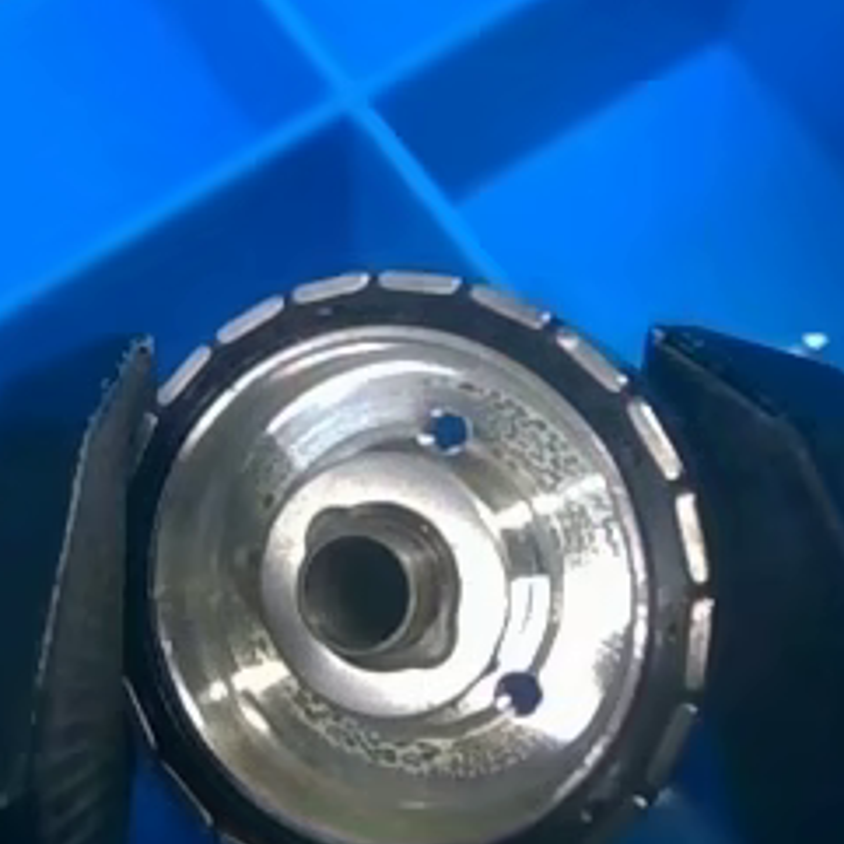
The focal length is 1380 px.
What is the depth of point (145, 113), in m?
0.159
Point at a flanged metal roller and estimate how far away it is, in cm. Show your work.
Pixel: (422, 614)
Opposite edges: (134, 595), (705, 595)
Size in the image = 705 - 134 = 571 px
True size ≈ 3.7 cm
Distance = focal length * true size / size in the image = 1380 * 3.7 / 571 = 8.9 cm
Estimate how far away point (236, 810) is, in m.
0.086
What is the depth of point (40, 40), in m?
0.165
